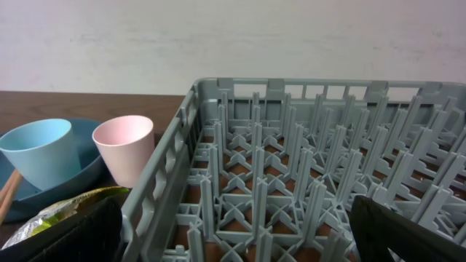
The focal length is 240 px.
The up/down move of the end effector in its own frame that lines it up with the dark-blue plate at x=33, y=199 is 10.7 centimetres down.
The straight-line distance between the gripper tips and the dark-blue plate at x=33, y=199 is 27.7 centimetres.
